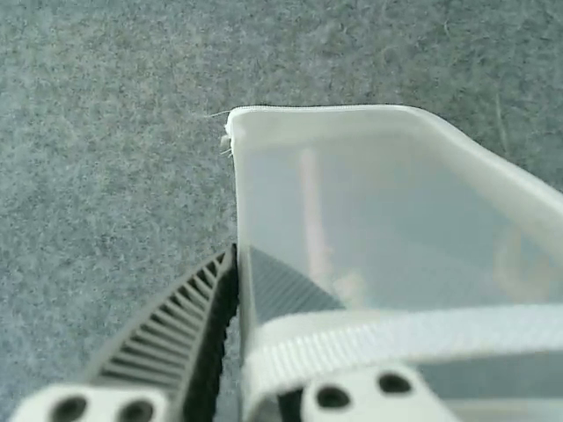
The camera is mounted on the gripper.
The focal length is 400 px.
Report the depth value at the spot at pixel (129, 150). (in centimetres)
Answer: 28 centimetres
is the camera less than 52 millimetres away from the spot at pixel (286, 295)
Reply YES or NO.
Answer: NO
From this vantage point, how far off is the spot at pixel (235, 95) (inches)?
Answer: 11 inches
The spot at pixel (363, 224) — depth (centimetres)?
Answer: 18 centimetres
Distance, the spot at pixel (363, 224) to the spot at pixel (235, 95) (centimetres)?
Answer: 15 centimetres
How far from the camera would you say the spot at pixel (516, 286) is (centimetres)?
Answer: 19 centimetres
